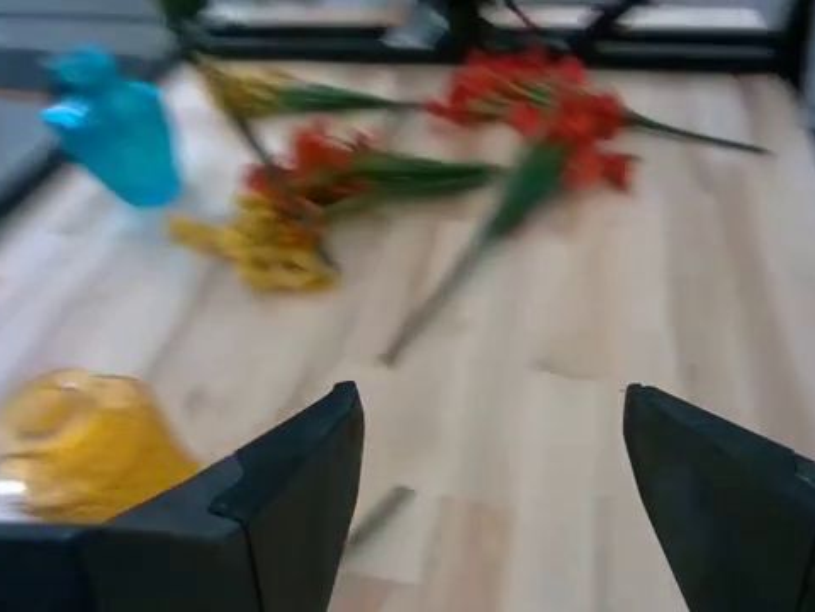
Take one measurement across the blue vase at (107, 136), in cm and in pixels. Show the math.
Physical size ~ 8.7 cm
Endpoints: (84, 166), (149, 85)
Size in pixels = sqrt((149 - 84)**2 + (166 - 85)**2) = 104 px
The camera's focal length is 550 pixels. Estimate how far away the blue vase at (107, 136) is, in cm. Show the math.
Distance from the camera = focal length * physical size / size in pixels = 550 * 8.7 / 104 = 46.0 cm
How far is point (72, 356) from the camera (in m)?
0.393
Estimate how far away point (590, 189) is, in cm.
48.0
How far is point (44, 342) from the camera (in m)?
0.403
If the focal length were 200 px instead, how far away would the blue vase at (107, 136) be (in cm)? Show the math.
Distance from the camera = focal length * physical size / size in pixels = 200 * 8.7 / 104 = 16.7 cm
